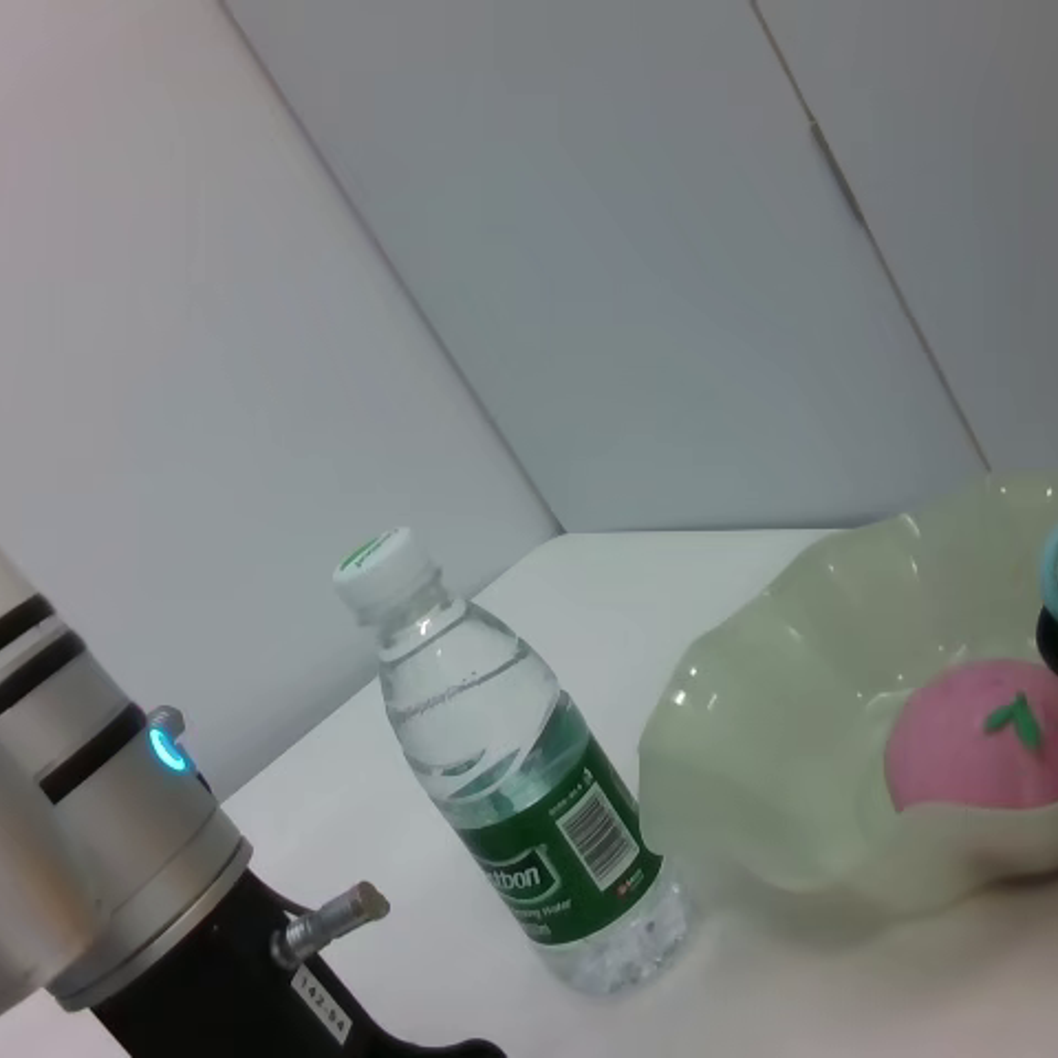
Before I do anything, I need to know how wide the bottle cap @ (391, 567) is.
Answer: 3.0 cm
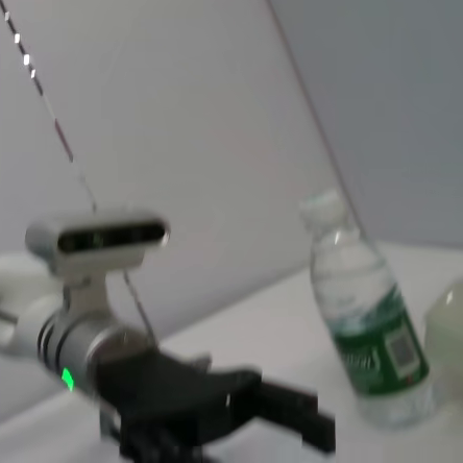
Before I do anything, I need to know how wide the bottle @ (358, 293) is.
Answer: 5.5 cm
